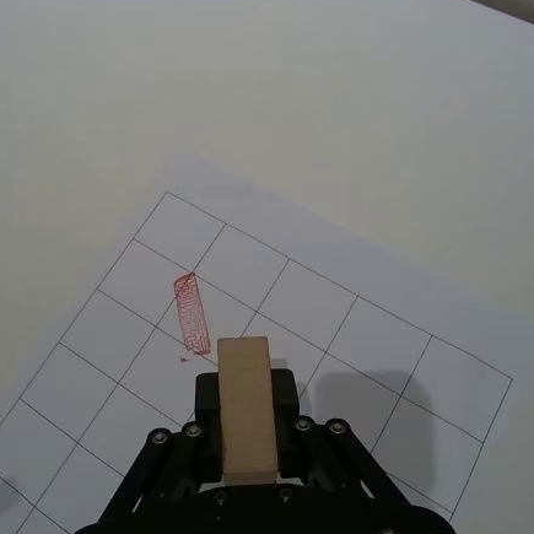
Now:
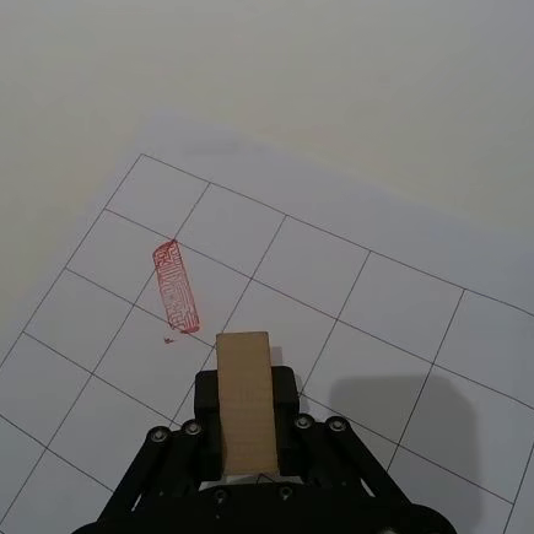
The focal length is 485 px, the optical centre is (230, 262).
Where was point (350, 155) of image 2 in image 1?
[347, 210]
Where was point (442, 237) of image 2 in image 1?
[418, 290]
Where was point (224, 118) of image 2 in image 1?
[241, 166]
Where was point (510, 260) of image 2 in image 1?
[471, 314]
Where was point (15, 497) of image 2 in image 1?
[49, 482]
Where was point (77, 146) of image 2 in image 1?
[111, 180]
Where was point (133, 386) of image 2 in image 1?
[152, 396]
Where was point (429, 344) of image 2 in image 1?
[399, 379]
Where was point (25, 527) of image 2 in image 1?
[57, 507]
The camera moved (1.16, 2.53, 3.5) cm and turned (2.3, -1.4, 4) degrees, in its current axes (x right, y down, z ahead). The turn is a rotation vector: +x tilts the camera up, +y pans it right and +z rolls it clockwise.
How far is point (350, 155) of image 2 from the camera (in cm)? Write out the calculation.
In image 1: (347, 210)
Lens distortion: small
With the camera's turn undone = (347, 210) rotated by (-2.3, 1.4, -4) degrees = (356, 221)
Shift in y = 221 - 155 = 66 px
Pixels from centre = 221 - 262 = -41 px
Depth = (focal length * move down - pixels from centre * move ahead) / shift = (485 * 2.53 - (-41) * 3.5) / 66 = (1227.05 - (-143.5)) / 66 = 1370.55 / 66 = 20.8 cm
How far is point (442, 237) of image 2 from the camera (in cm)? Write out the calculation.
In image 1: (418, 290)
Lens distortion: small
With the camera's turn undone = (418, 290) rotated by (-2.3, 1.4, -4) degrees = (434, 296)
Shift in y = 296 - 237 = 59 px
Pixels from centre = 296 - 262 = 34 px
Depth = (focal length * move down - pixels from centre * move ahead) / shift = (485 * 2.53 - 34 * 3.5) / 59 = (1227.05 - 119) / 59 = 1108.05 / 59 = 18.8 cm
